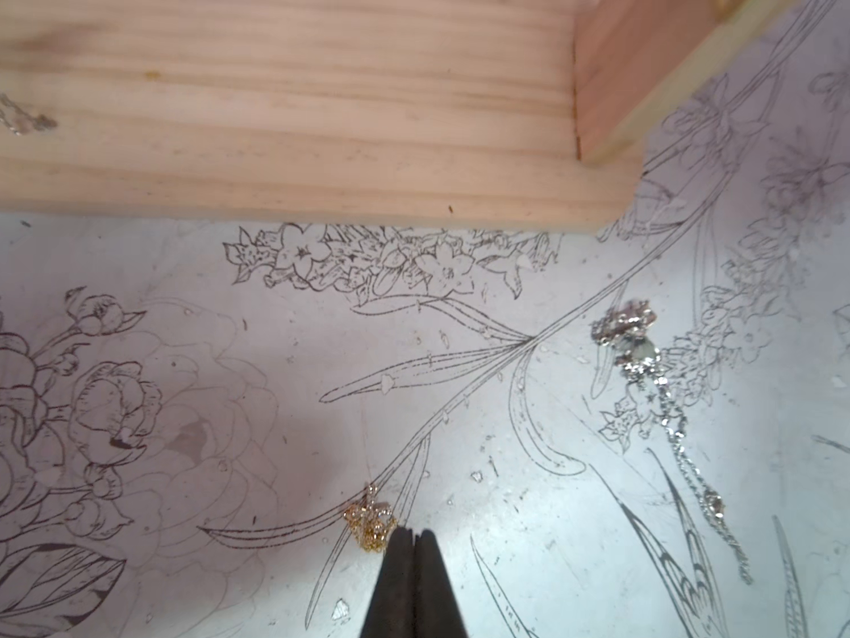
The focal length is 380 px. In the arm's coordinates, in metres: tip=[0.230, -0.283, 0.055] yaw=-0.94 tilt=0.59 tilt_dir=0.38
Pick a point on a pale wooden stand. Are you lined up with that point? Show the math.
Pale wooden stand: at (393, 112)
Where the gripper would land: (395, 496)
Error right in the picture ≈ -0.003 m
Error up in the picture ≈ 0.127 m
Picture right, in the arm's axes = (cos(yaw), sin(yaw)) = (cos(-0.94), sin(-0.94)) = (0.590, -0.808)
Picture up, in the arm's axes = (-sin(yaw), cos(yaw)) = (0.808, 0.590)
Move = error right × picture right + error up × picture up = -0.003 × (0.590, -0.808) + 0.127 × (0.808, 0.590) = (0.101, 0.077) m
New position = tip + move = (0.230, -0.283) + (0.101, 0.077) = (0.331, -0.206) m
Length of the move = √(0.101² + 0.077²) = 0.127 m
Lined up (within 0.02 m)? 0.127 ≥ 0.02, so no
